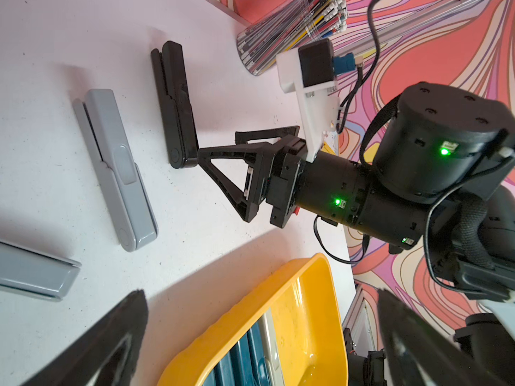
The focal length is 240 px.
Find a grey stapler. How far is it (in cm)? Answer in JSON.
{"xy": [98, 116], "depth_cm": 20.8}
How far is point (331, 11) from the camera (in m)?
0.359
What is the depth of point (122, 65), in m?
0.265
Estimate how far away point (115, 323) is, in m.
0.077
